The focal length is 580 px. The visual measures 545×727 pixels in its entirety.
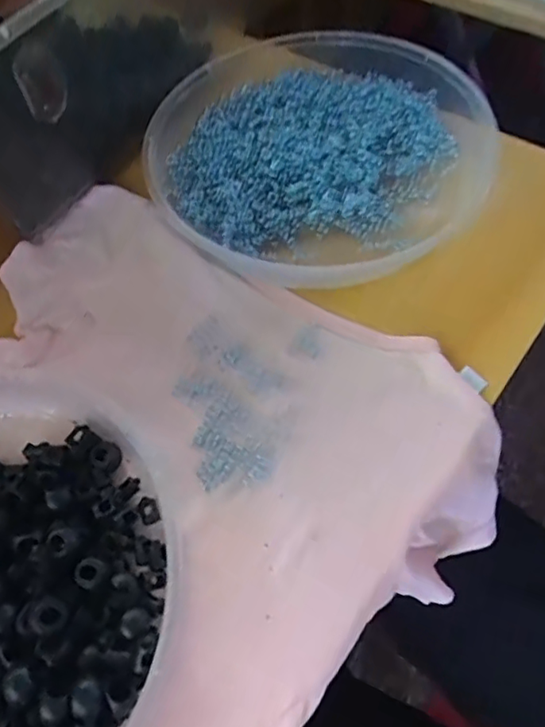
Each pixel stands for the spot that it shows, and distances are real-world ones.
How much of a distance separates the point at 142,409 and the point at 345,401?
0.121 meters

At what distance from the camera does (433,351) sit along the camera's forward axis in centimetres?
34.0

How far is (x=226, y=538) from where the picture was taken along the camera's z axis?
30.7 centimetres

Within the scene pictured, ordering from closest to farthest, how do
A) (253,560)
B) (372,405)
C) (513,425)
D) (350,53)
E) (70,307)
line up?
(253,560) < (372,405) < (70,307) < (350,53) < (513,425)

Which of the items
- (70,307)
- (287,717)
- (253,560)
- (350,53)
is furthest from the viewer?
(350,53)

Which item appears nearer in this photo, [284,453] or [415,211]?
[284,453]

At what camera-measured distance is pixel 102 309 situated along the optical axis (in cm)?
38.5

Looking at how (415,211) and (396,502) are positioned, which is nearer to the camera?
(396,502)

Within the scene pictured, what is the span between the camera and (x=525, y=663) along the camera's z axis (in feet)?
1.179

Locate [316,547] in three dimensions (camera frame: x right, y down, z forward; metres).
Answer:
(0.023, 0.097, 0.305)

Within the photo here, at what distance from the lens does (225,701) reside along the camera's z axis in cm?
27.3

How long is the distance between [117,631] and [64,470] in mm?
92

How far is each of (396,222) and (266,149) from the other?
10.4cm

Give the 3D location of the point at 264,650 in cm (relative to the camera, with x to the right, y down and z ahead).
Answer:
(-0.4, 14.1, 28.3)

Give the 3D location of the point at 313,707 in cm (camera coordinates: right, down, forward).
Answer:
(1.9, 16.3, 27.3)

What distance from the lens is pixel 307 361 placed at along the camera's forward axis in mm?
349

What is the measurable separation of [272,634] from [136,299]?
0.729 ft

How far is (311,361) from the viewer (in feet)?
1.146

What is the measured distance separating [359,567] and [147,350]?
181mm

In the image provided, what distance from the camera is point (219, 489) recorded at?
1.046ft

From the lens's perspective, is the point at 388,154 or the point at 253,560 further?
the point at 388,154

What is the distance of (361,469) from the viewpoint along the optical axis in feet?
1.057

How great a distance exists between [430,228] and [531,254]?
14.2 centimetres
